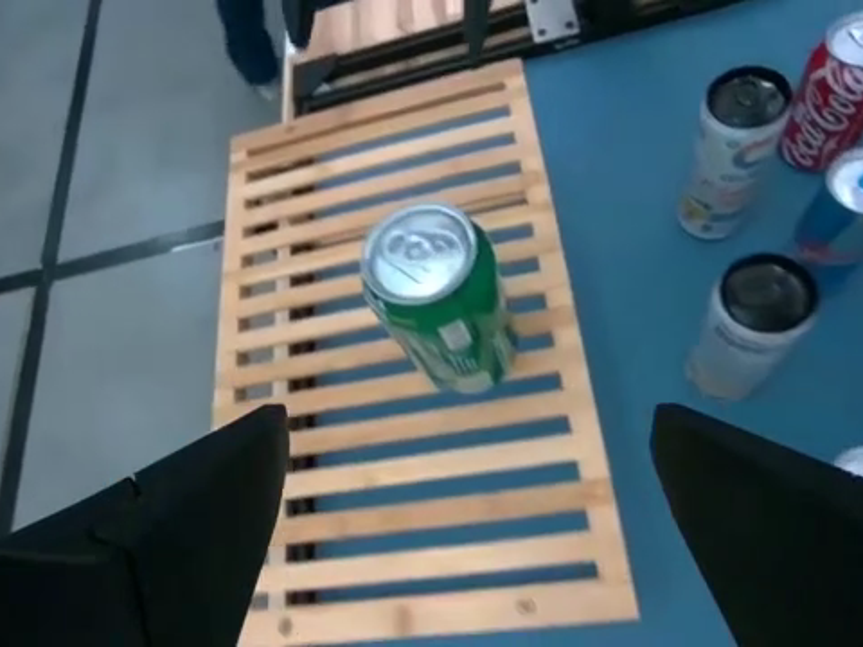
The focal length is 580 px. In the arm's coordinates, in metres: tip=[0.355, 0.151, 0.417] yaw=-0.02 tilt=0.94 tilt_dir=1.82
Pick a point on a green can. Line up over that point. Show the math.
Green can: pixel (434, 290)
Where the gripper would land: (590, 587)
Error right in the picture ≈ -0.039 m
Error up in the picture ≈ 0.109 m
Picture right, in the arm's axes = (cos(yaw), sin(yaw)) = (cos(-0.02), sin(-0.02)) = (1.000, -0.020)
Picture up, in the arm's axes = (-sin(yaw), cos(yaw)) = (0.020, 1.000)
Move = error right * picture right + error up * picture up = -0.039 * (1.000, -0.020) + 0.109 * (0.020, 1.000) = (-0.037, 0.110) m
New position = tip + move = (0.355, 0.151) + (-0.037, 0.110) = (0.318, 0.261) m
Length of the move = sqrt((-0.037)^2 + 0.110^2) = 0.116 m
Lined up before moving (within 0.02 m)? 0.116 >= 0.02, so no
